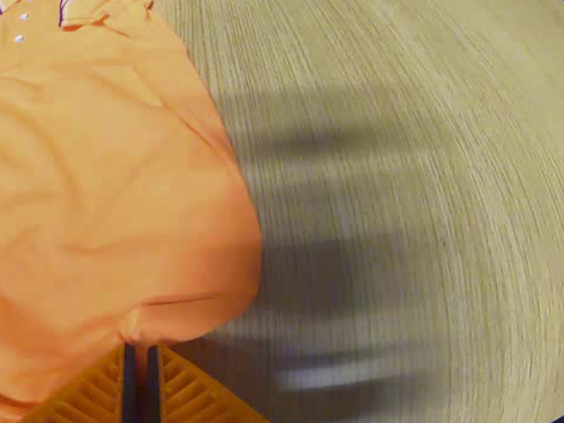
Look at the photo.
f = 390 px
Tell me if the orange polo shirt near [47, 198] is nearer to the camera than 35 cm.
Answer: yes
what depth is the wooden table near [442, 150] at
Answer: 19.5 cm
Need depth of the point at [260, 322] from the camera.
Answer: 15.9 cm
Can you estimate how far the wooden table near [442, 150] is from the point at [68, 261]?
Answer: 20.5 cm
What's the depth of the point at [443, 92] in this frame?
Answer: 21.2 cm
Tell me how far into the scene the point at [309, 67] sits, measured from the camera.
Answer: 22.2 cm
